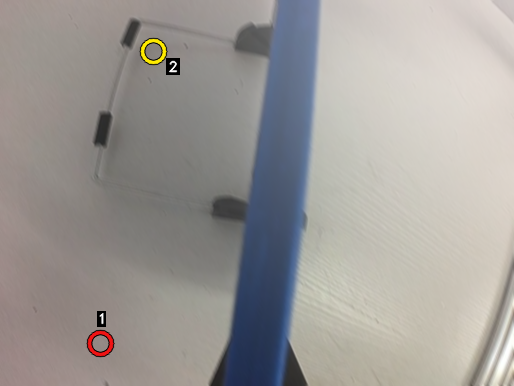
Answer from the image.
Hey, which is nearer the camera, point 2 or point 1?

Point 1, it seems.

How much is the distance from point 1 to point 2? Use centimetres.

Estimated: 25.6 cm.

